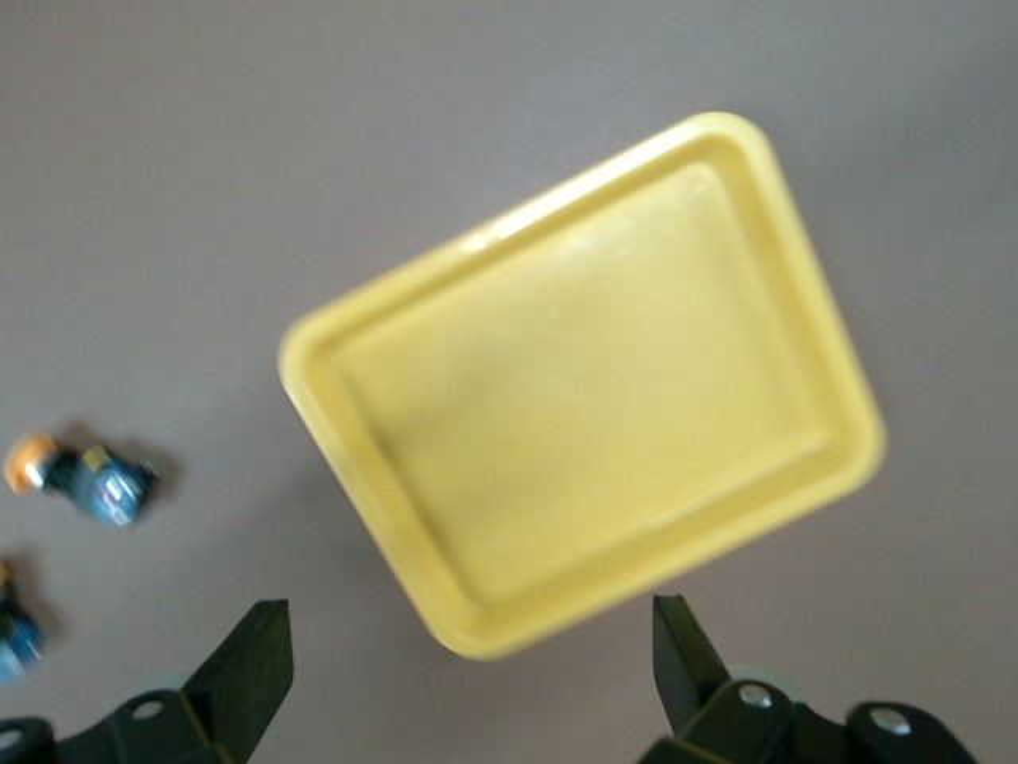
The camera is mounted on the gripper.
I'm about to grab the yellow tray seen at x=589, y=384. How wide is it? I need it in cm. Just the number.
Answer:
33.6
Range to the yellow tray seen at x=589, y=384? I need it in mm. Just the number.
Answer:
420
